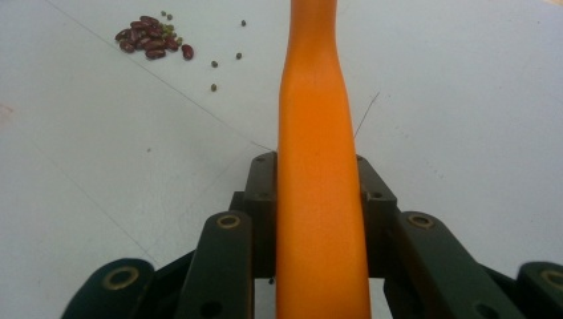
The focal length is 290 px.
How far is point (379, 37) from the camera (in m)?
0.252
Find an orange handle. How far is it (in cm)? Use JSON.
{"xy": [321, 267], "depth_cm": 6.9}
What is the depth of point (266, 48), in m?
0.241
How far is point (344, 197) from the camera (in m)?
0.077
